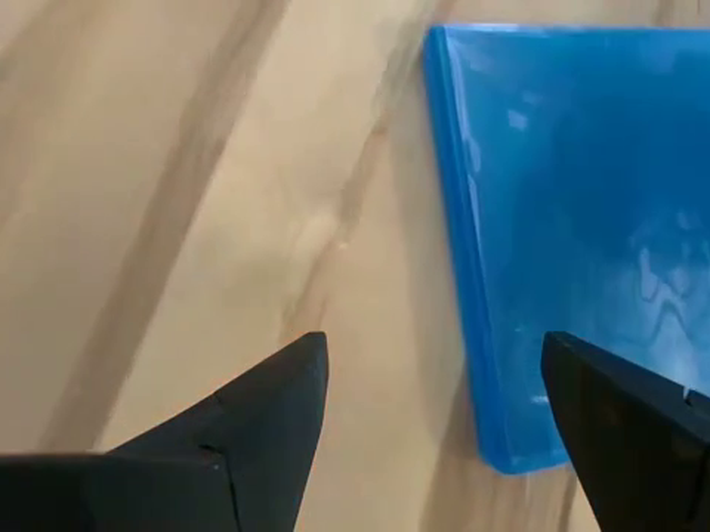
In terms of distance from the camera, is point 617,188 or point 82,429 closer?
point 82,429

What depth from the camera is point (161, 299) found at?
13.3 cm

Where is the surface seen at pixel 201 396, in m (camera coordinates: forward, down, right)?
(0.130, 0.035, -0.040)

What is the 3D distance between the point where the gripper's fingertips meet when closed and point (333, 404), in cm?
4.0

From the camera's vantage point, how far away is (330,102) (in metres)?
0.15

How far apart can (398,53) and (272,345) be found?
0.10 meters

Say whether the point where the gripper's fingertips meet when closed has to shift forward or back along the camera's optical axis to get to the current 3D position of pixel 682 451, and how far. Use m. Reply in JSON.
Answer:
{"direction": "back", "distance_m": 0.049}

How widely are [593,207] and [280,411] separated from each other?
0.401ft

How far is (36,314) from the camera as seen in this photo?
129mm

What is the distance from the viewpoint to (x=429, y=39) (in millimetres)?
152

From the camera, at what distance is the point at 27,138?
5.39 inches

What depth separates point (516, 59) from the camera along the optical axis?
152mm

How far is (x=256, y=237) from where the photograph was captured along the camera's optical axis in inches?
5.45

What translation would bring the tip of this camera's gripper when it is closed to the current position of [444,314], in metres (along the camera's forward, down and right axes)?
(0.032, -0.005, 0.007)

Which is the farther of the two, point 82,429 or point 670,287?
point 670,287

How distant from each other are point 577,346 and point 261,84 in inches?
4.52

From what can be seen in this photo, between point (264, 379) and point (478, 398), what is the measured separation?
0.08 meters

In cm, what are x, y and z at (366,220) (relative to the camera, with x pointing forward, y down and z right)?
(14.3, -1.3, 0.4)

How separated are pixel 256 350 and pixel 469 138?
0.09 m

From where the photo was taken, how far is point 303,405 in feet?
0.28

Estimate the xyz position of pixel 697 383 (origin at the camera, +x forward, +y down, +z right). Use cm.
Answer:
(14.4, 3.8, 11.0)

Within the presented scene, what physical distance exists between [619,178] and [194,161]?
0.13 m

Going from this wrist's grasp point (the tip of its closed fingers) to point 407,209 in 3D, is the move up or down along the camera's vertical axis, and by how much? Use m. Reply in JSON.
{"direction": "up", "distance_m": 0.036}

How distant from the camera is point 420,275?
5.57 inches
